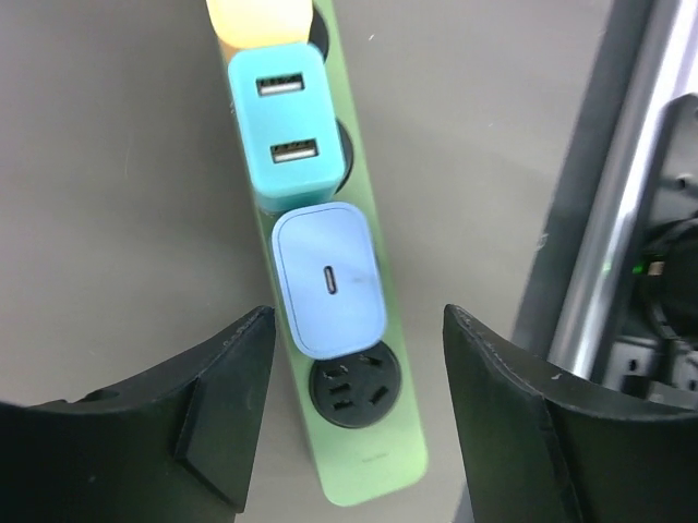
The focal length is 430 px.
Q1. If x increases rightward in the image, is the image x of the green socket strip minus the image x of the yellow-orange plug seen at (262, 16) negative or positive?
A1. positive

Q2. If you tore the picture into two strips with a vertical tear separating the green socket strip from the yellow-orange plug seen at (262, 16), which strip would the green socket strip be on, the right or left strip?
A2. right

